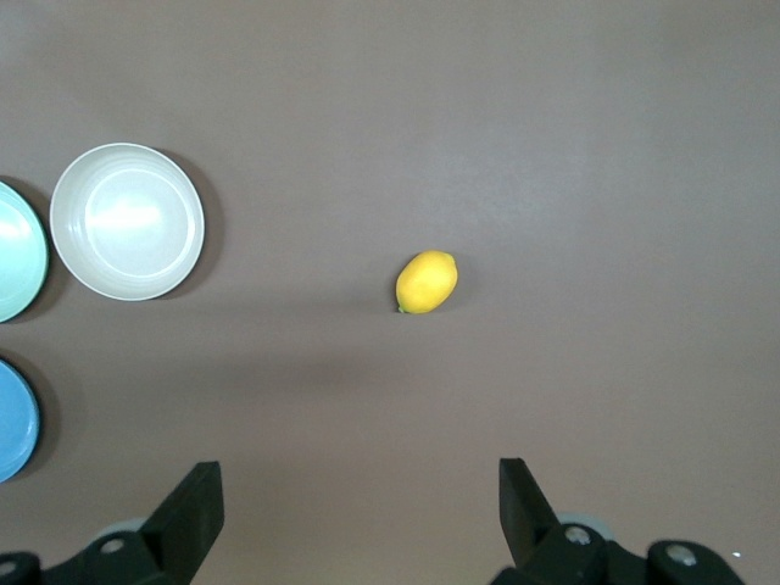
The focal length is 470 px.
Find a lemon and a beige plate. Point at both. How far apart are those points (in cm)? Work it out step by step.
Lemon: at (427, 280), depth: about 56.0 cm
Beige plate: at (128, 222), depth: about 60.8 cm
Offset in the image plane: about 39.1 cm
Depth offset = 60.8 - 56.0 = 4.8 cm
Distance = sqrt(offset in the image plane^2 + depth offset^2) = sqrt(39.1^2 + 4.8^2) = 39.4 cm
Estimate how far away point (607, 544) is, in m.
0.102
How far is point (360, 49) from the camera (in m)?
0.585
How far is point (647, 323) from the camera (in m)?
0.617
